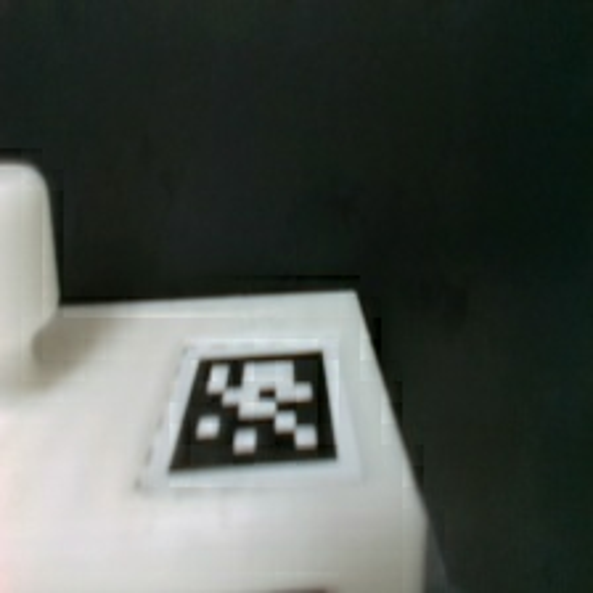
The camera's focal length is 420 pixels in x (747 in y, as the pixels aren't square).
closest to cam between pixel (483, 305) and pixel (181, 393)?
pixel (181, 393)

Tell me how far into the scene pixel (162, 329) sits, measured from the camera.
about 3.3 inches

I'd like the distance from the camera to pixel (448, 133).
about 3.3 inches

Report the depth value at pixel (461, 485).
about 3.8 inches

Tell me how far it is between pixel (162, 329) and pixel (181, 393).
about 0.7 inches

Tell me the distance from the viewpoint to pixel (176, 91).
about 3.2 inches

Along the viewing direction, how far away is pixel (168, 255)?
about 3.4 inches

